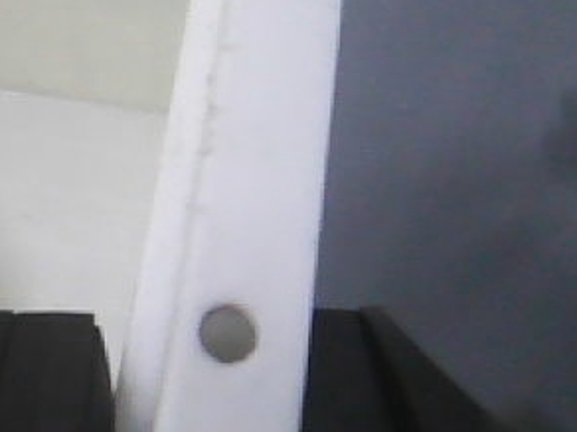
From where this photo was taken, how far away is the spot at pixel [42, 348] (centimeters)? 9.9 cm or so.
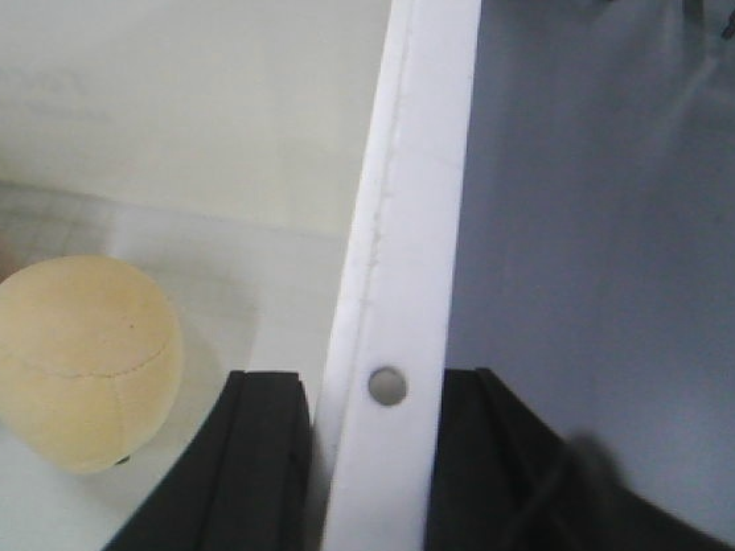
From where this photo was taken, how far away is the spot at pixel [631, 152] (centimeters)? 150.7 cm or so.
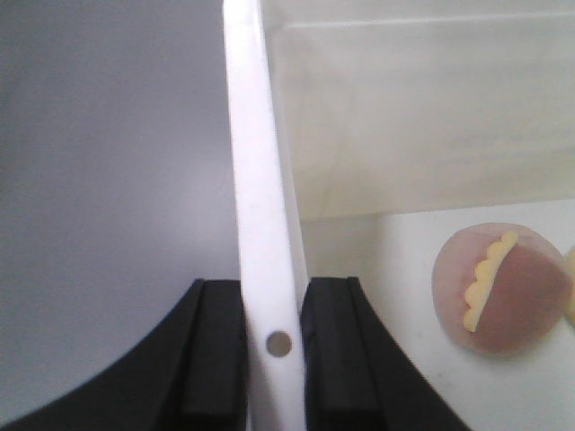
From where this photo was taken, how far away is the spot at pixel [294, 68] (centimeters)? 20.0 cm or so.
